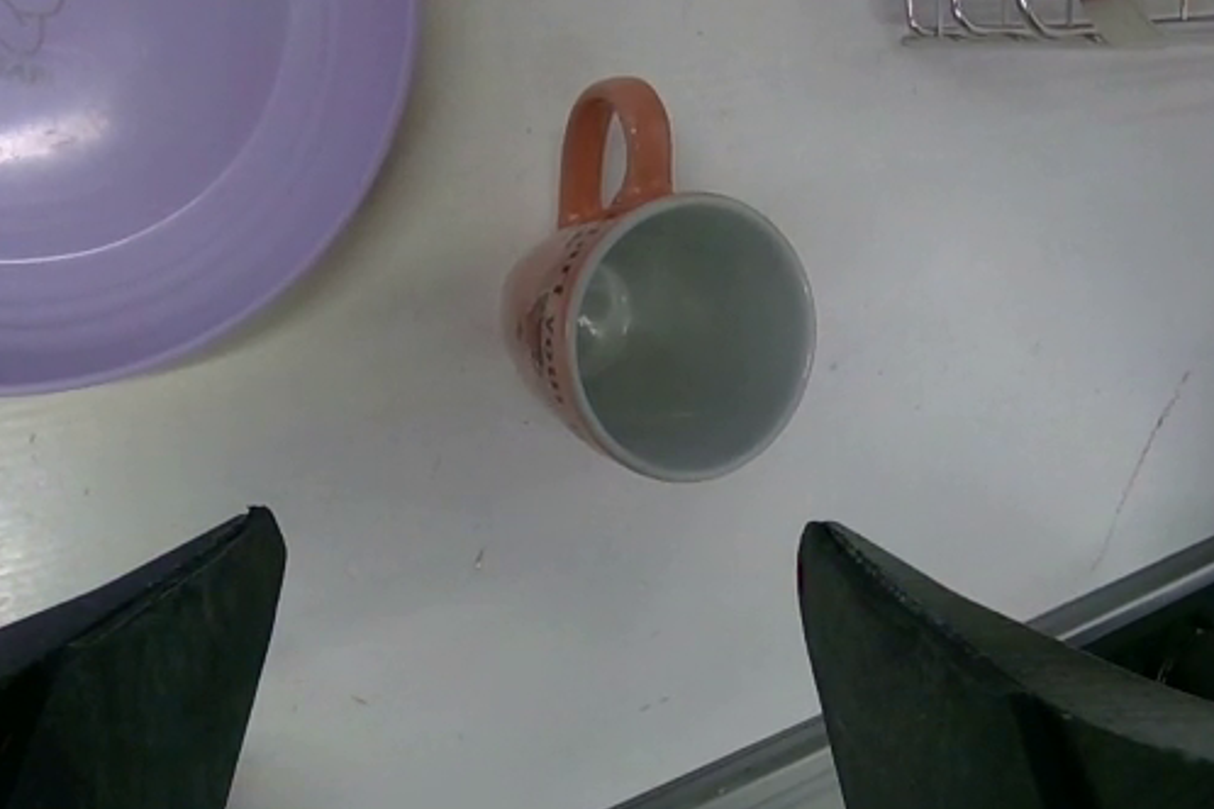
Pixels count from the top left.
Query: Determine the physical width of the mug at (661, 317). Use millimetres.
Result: 68
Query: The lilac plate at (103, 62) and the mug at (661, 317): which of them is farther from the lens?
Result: mug
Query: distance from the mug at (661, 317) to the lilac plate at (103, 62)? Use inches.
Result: 6.6
